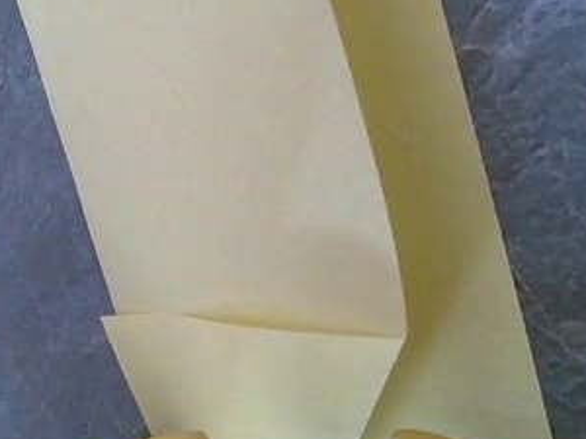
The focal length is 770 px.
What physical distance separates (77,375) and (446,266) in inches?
4.95

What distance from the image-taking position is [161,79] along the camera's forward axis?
0.127 metres

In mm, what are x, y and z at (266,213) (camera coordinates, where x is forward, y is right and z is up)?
(116, -4, 1)

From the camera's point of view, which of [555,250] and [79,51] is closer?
[555,250]

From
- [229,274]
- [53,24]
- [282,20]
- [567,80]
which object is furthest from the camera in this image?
[53,24]

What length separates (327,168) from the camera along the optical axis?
0.104 m

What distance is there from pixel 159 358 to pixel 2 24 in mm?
85

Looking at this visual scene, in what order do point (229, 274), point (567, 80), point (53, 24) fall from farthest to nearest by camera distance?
point (53, 24) > point (229, 274) > point (567, 80)

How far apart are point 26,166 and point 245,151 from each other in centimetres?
8.8

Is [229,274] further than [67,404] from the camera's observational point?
No

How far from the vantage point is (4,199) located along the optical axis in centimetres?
19.9

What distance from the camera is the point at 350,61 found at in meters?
0.097

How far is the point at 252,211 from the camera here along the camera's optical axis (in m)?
0.119

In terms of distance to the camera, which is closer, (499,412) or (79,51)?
(499,412)

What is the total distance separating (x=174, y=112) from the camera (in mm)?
126

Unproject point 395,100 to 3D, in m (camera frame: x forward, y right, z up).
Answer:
(0.093, 0.013, 0.015)

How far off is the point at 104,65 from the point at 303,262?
0.187 ft

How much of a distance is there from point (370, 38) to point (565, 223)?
0.106 feet

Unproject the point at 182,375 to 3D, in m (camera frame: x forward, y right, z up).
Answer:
(0.148, -0.021, -0.030)

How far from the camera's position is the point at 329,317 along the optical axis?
11.2 centimetres

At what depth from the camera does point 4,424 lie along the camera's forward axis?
0.809 feet

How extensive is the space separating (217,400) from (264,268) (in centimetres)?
3.3

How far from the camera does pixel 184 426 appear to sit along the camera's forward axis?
0.152m
